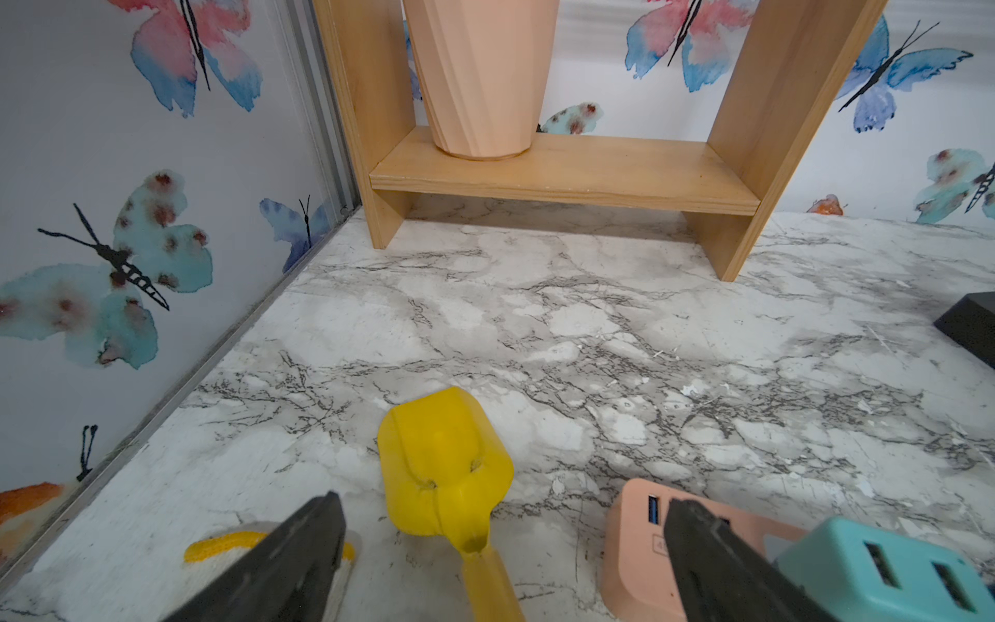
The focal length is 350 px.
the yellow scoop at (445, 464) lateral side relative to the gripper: left
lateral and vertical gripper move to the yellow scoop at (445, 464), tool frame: 0.029 m to the left / 0.055 m down
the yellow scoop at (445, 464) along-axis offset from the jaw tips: 0.065 m
